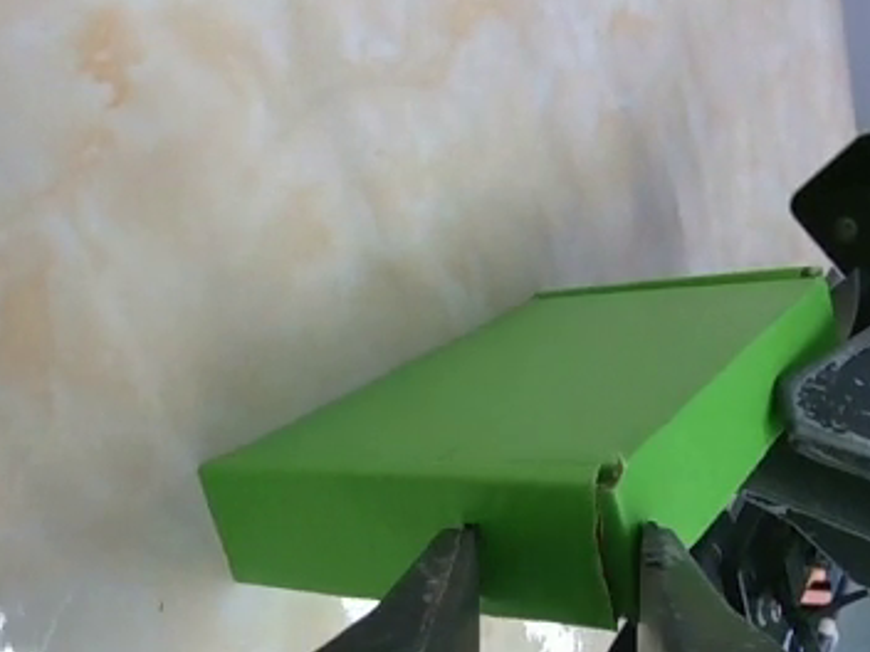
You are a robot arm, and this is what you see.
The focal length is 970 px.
Query: Estimate the distance from the fingertips to the bright green paper box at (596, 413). A rough figure will do.
Result: The bright green paper box is 1 inch away.
